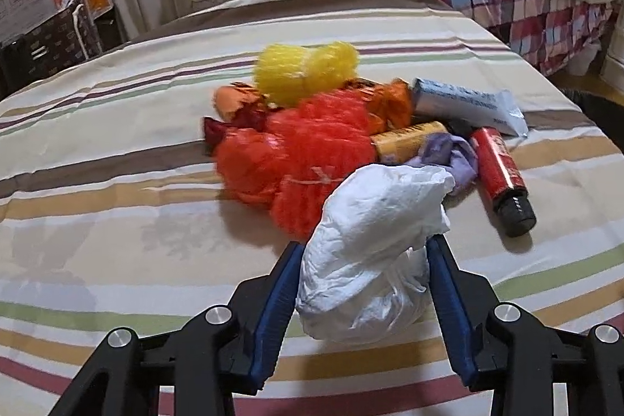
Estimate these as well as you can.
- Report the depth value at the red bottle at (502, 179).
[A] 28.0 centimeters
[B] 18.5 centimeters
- [B] 18.5 centimeters
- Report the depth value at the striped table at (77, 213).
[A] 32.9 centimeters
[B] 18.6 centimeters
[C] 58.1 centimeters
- [B] 18.6 centimeters
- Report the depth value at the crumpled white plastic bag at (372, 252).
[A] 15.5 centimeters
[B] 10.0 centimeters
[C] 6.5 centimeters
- [B] 10.0 centimeters
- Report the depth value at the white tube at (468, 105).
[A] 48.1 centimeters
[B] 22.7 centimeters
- [B] 22.7 centimeters
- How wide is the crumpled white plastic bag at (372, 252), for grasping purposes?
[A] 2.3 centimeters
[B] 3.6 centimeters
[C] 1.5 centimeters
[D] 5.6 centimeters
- [B] 3.6 centimeters
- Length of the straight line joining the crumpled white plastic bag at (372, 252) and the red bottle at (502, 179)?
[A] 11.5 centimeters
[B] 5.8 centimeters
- [A] 11.5 centimeters
